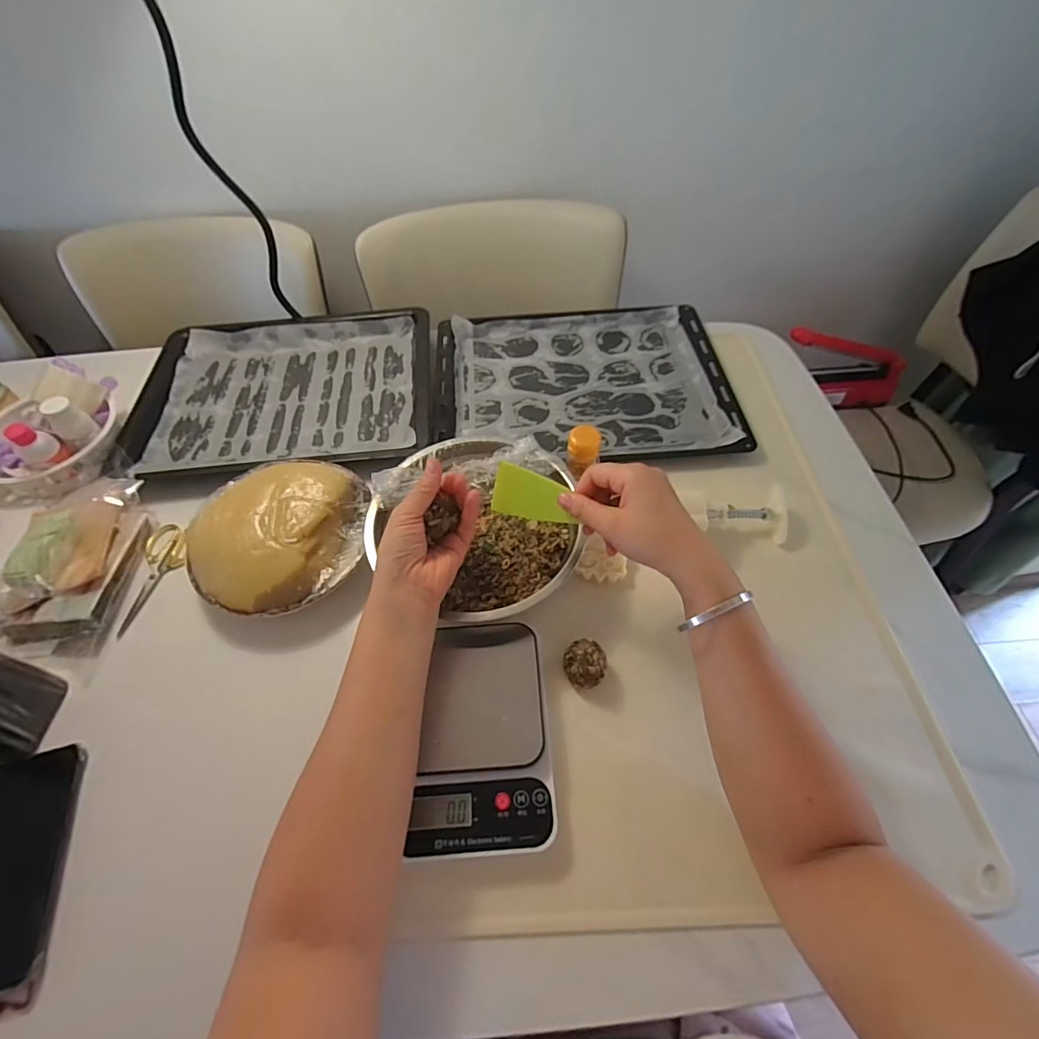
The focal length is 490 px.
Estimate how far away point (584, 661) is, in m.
0.431
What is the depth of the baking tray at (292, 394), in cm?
68.4
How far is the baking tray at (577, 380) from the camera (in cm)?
69.3
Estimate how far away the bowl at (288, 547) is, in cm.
53.1
